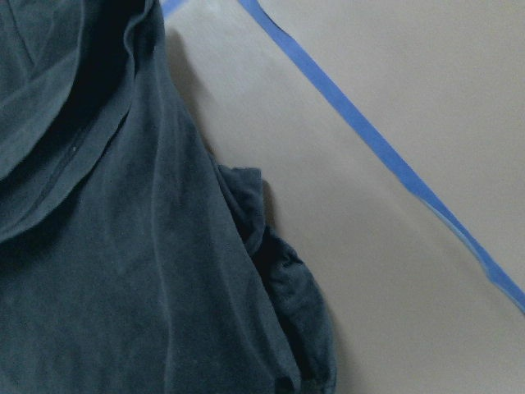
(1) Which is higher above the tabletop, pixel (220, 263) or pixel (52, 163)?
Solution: pixel (220, 263)
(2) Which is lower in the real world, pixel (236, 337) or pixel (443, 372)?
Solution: pixel (443, 372)
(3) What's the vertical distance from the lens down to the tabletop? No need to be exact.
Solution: 23cm
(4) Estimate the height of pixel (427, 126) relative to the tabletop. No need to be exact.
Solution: 0cm
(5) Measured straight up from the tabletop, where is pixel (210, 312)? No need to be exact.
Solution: 5cm
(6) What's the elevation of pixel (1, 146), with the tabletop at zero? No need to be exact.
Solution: 2cm
